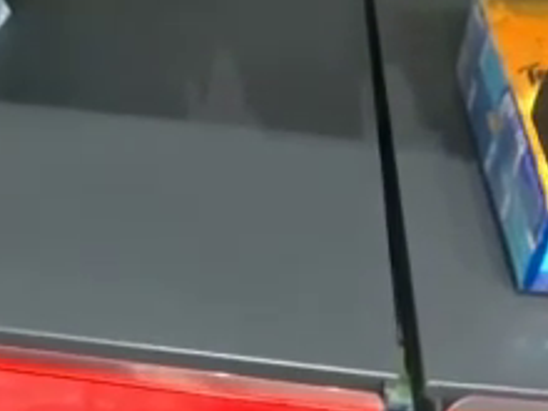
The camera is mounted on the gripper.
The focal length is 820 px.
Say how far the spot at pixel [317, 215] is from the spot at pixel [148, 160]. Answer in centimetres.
Estimated: 8.1 cm.
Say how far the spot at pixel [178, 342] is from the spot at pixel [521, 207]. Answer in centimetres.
Estimated: 14.3 cm.
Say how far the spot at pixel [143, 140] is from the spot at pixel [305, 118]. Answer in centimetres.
Estimated: 8.1 cm.
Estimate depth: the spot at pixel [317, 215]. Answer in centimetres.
Close to 35.9 cm.
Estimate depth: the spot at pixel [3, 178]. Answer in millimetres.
The depth is 359 mm.
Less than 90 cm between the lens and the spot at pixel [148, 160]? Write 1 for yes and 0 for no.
1
